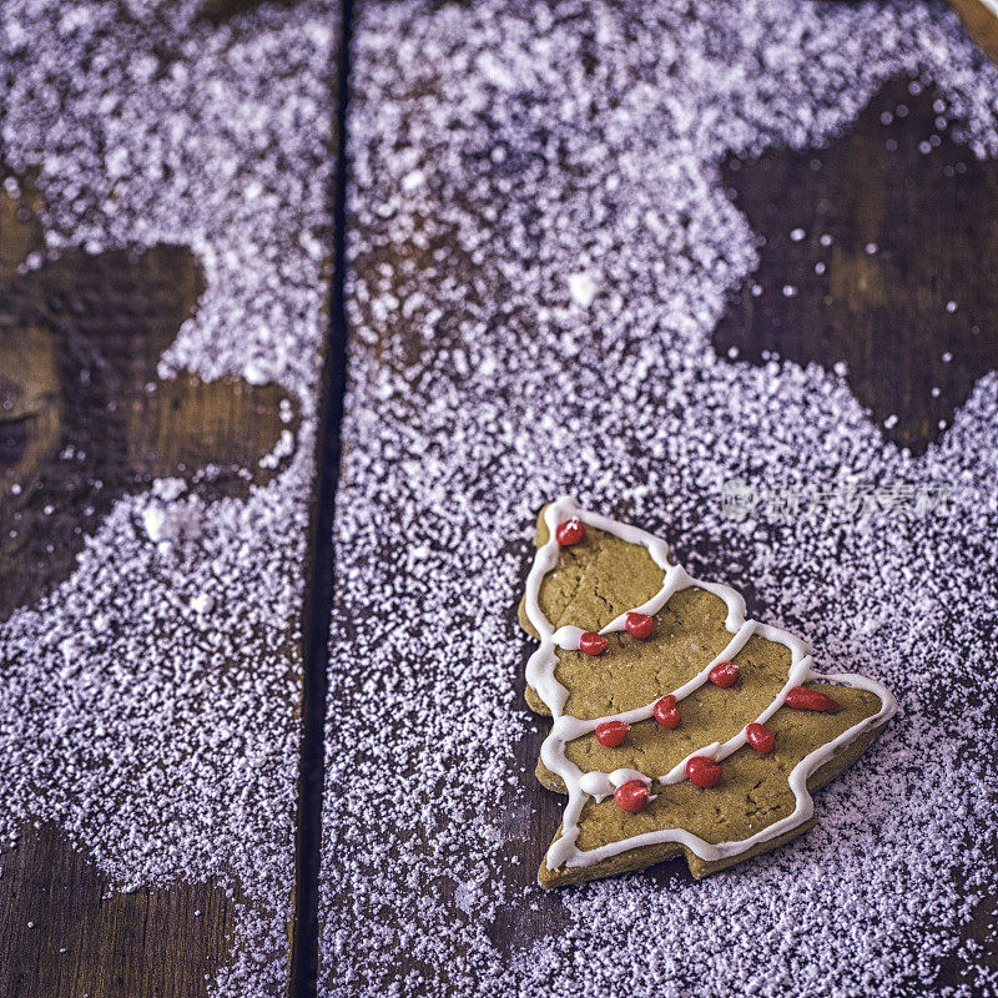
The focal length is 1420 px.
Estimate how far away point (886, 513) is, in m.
0.326
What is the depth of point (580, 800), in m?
0.292
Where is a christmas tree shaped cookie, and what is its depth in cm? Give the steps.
Location: (674, 707)
Edges: (535, 539), (786, 838)
Size in pixels = sqrt((786 - 535)^2 + (838 - 539)^2) = 390 px
Actual size ≈ 8.2 cm
Distance = focal length * actual size / size in pixels = 1420 * 8.2 / 390 = 29.9 cm
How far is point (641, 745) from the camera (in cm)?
29.6
